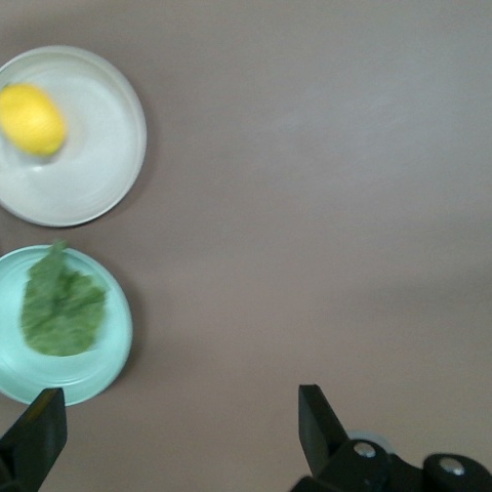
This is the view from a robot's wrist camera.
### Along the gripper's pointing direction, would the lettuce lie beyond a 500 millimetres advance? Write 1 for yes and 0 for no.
0

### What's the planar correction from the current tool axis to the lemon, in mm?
Left 170 millimetres / up 162 millimetres.

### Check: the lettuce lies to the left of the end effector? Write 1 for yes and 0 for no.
1

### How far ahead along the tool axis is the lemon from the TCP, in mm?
Approximately 262 millimetres.

